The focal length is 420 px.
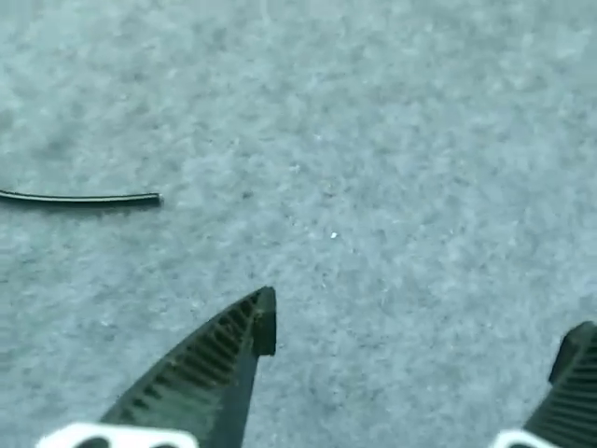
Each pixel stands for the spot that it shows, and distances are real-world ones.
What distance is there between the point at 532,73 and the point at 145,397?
0.158 metres

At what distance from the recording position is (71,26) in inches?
5.42

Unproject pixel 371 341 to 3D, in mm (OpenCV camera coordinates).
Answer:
(22, 41, 147)

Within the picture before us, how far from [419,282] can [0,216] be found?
0.466ft

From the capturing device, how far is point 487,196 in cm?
15.1

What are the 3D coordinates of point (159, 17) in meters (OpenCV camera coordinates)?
(-0.049, -0.069, 0.140)

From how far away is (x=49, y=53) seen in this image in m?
0.137

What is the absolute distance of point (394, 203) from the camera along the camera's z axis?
14.8cm

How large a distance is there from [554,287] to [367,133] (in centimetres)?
8.8

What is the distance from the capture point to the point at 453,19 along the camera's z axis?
14.9 centimetres

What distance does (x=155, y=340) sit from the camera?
142 mm

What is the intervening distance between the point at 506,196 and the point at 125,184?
13.2 centimetres

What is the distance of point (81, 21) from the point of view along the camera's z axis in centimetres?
13.8

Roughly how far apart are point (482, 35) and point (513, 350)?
11.3cm

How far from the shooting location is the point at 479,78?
0.150m

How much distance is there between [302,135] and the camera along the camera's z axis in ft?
0.475

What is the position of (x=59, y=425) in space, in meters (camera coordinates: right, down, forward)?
(-0.083, 0.067, 0.141)

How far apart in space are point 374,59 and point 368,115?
0.064ft
